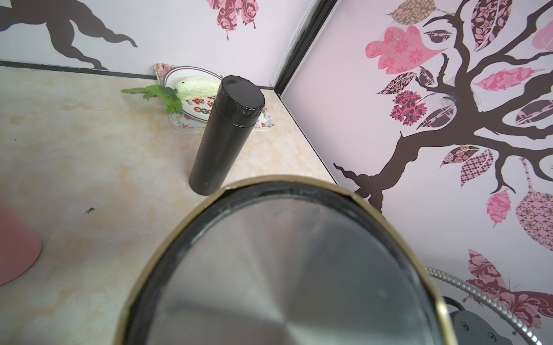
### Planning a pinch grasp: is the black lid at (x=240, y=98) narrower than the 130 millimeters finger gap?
yes

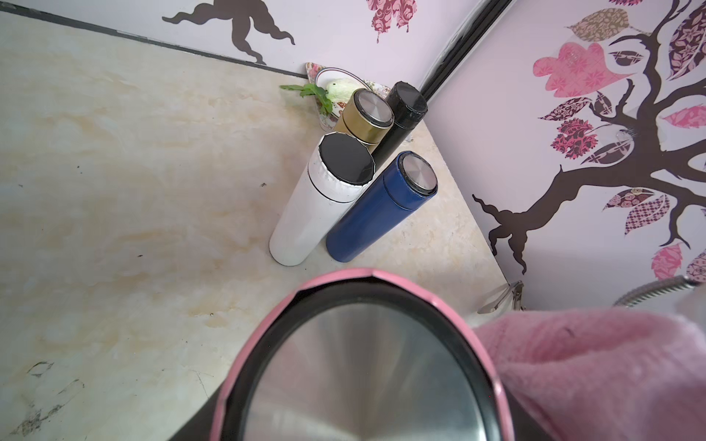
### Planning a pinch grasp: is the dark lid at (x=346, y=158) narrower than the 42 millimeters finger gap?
no

